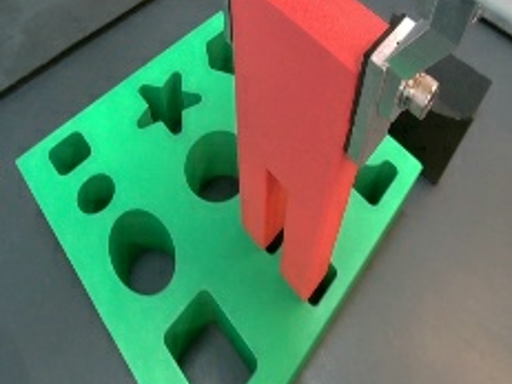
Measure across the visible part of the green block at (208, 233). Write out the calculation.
Actual span ~ 23.5 cm
Edges: (61, 127), (330, 320)
Apparent span = sqrt((330 - 61)**2 + (320 - 127)**2) = 331 px
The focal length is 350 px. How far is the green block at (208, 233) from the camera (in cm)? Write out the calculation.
Depth = focal length * actual span / apparent span = 350 * 23.5 / 331 = 24.8 cm
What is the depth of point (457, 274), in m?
0.292
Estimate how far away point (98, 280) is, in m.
0.223
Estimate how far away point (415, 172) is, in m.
0.279
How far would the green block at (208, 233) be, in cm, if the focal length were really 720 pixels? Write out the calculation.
Depth = focal length * actual span / apparent span = 720 * 23.5 / 331 = 51.1 cm
